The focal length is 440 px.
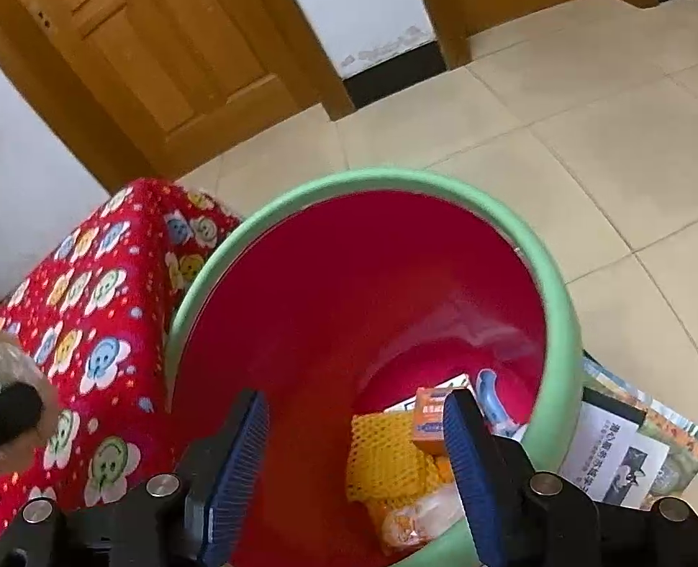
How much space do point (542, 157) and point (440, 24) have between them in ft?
2.130

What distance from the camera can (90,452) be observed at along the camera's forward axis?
18.5cm

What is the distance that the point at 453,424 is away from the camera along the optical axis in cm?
10.3

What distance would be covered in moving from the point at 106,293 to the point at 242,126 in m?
1.531

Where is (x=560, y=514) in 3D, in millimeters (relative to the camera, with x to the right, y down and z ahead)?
(37, 41, 64)

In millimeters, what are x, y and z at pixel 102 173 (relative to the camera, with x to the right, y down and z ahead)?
(-940, -419, 1474)

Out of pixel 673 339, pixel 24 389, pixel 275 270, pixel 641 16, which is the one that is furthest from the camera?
pixel 641 16

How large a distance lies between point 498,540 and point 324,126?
154.4 cm

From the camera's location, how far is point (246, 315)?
311 millimetres

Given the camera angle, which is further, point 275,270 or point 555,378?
point 275,270

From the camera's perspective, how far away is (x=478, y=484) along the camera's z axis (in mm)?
80

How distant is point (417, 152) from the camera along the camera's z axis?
3.869 feet

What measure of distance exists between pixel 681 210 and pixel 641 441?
0.649 metres

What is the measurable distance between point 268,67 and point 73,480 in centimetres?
159.3

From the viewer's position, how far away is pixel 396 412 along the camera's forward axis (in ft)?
1.313

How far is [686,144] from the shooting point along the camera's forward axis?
787 mm

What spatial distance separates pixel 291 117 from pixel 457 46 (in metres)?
0.691

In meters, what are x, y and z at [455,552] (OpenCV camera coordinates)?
(0.034, 0.087, 0.122)

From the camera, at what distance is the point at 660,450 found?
293 millimetres

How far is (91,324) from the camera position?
0.259 meters

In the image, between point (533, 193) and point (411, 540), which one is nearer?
point (411, 540)

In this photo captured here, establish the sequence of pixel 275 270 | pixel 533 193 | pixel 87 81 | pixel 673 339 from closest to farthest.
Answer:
pixel 275 270, pixel 673 339, pixel 533 193, pixel 87 81

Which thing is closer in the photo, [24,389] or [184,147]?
[24,389]
